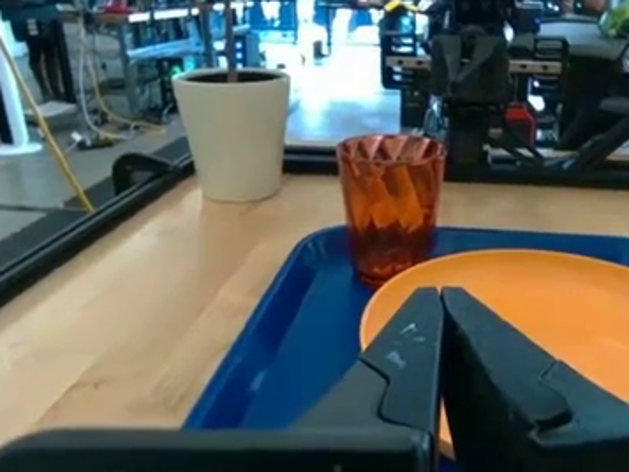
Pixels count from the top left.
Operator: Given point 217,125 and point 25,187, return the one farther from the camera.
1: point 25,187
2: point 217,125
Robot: 1
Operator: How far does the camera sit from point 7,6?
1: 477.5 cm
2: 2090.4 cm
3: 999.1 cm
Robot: 1
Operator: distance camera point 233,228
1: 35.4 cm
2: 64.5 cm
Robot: 2
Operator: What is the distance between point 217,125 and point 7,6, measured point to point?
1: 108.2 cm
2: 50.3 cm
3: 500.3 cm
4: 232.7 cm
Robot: 3
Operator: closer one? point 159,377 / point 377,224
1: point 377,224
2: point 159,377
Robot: 2
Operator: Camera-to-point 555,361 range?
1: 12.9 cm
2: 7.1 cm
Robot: 2
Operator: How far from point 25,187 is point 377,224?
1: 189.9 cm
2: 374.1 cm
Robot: 2
